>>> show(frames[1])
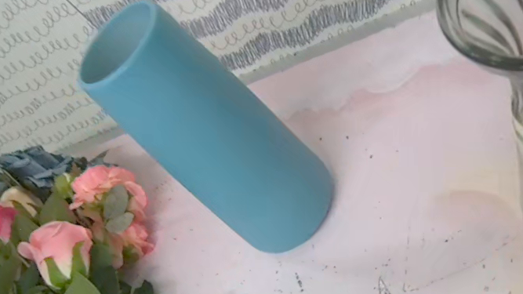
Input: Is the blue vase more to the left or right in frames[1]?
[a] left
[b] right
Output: a
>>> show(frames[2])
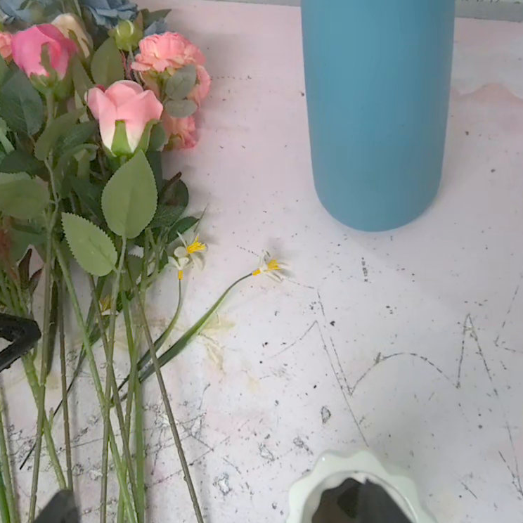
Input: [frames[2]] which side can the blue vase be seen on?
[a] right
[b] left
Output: a
